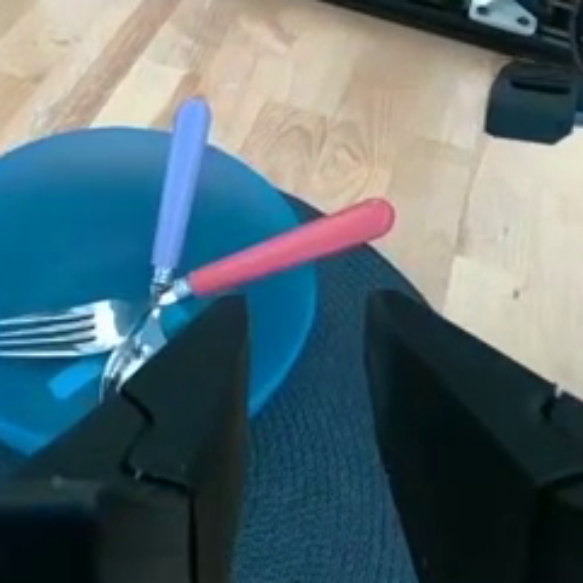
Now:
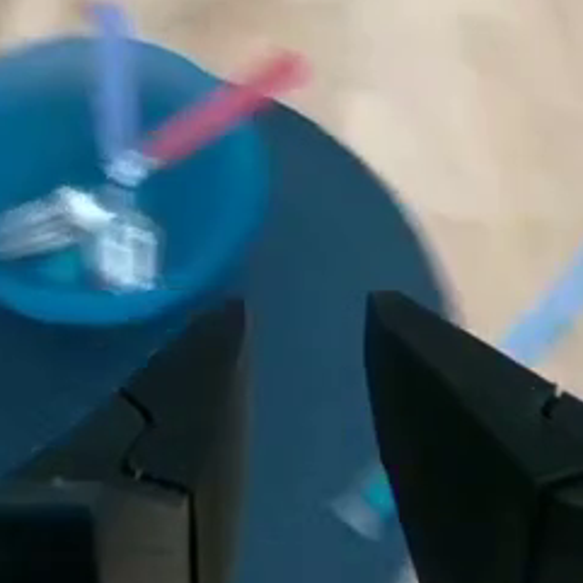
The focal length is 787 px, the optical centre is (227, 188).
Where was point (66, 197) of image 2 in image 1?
[96, 307]
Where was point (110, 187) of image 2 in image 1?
[147, 306]
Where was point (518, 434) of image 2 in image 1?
on the gripper
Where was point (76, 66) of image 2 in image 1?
[148, 159]
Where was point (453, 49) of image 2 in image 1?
out of view
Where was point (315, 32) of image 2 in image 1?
[436, 175]
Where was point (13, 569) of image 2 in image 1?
on the gripper
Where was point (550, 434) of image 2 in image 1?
on the gripper
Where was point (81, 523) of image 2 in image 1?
on the gripper
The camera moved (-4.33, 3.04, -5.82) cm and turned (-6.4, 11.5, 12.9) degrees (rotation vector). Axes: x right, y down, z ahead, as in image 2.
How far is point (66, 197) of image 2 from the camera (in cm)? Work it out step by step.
Match in image 1: (96, 307)
Lens distortion: small
With the camera's turn undone = (96, 307) rotated by (6.4, -11.5, -12.9) degrees = (-48, 268)
Shift in x = -48 - 66 = -114 px
Pixels from centre = -48 - 227 = -275 px
Depth = (focal length × move right - pixels from centre × move ahead) / shift = (787 × (-4.33) - (-275) × (-5.82)) / (-114) = (-3407.71 - 1600.5) / (-114) = -5008.21 / (-114) = 43.9 cm
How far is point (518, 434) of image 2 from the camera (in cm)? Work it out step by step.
Match in image 1: it moves with the camera, so can't triangulate
Depth by eye ≈ 6.5 cm
